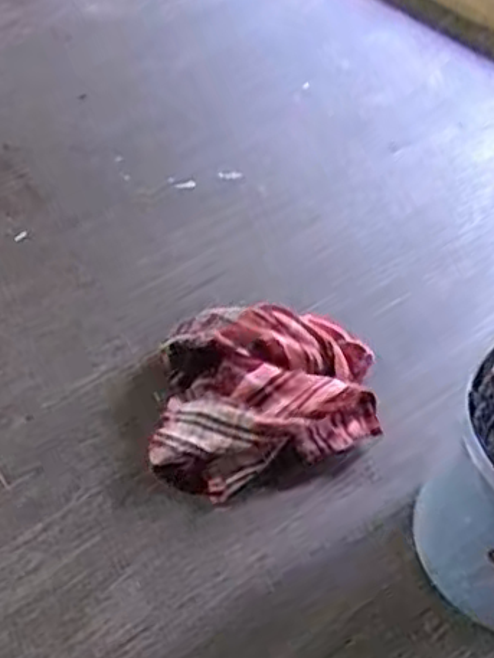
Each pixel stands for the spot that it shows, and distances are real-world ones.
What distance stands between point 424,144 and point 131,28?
34.3cm

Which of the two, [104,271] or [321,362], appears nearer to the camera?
[321,362]

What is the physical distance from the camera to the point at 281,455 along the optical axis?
577 millimetres

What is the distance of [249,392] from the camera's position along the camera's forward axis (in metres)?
0.59

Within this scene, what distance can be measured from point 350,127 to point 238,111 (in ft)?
0.36

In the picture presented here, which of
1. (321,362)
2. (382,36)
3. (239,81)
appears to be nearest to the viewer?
(321,362)

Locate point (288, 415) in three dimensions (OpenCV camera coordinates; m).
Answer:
(0.028, 0.058, 0.579)

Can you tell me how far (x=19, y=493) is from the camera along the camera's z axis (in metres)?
0.56

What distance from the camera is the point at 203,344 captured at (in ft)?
2.02

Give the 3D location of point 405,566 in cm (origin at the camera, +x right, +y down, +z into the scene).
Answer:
(10.1, 15.2, 55.0)

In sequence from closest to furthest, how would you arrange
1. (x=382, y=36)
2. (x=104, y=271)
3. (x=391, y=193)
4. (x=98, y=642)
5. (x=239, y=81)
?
(x=98, y=642) < (x=104, y=271) < (x=391, y=193) < (x=239, y=81) < (x=382, y=36)

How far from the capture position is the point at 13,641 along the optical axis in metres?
0.49

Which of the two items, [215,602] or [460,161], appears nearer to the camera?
[215,602]

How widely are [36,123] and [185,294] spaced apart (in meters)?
0.26

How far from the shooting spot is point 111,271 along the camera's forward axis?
70.7 cm

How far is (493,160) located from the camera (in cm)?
82.8

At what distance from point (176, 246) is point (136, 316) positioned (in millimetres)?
86

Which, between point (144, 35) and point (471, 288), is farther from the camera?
point (144, 35)

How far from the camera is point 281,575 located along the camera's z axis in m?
0.54

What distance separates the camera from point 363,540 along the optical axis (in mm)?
559

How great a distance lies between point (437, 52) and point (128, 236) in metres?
0.44

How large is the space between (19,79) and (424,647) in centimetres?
66.9

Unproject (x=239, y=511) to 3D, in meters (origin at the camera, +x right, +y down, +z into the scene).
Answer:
(-0.005, 0.121, 0.562)
